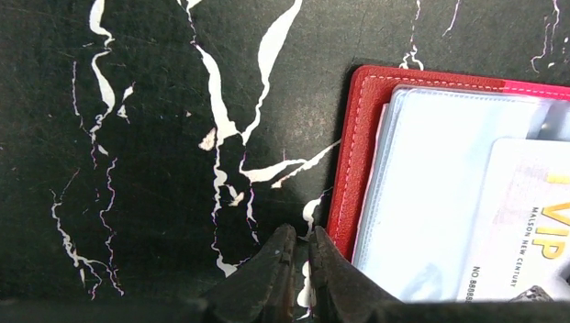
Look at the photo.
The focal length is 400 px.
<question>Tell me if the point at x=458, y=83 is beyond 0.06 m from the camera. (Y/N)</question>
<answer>Y.</answer>
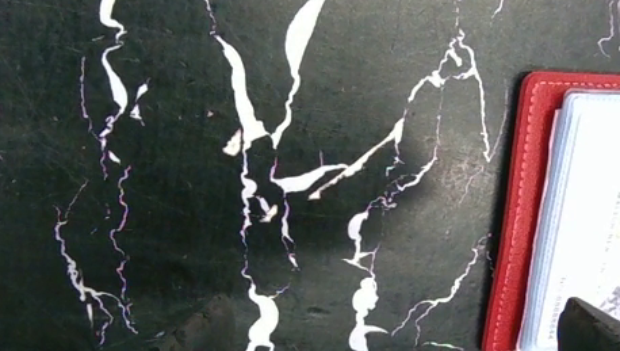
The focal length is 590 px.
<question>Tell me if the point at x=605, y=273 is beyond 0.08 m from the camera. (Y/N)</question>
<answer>Y.</answer>
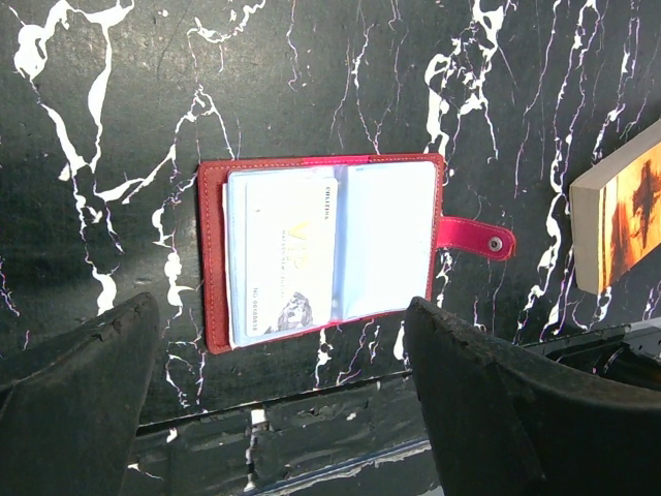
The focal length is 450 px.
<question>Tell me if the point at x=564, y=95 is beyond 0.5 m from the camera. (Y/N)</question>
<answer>N.</answer>
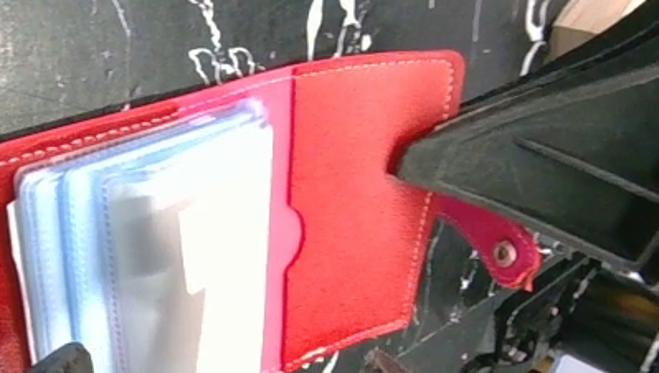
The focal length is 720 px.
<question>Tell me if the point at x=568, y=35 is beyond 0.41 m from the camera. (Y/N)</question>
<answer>N.</answer>
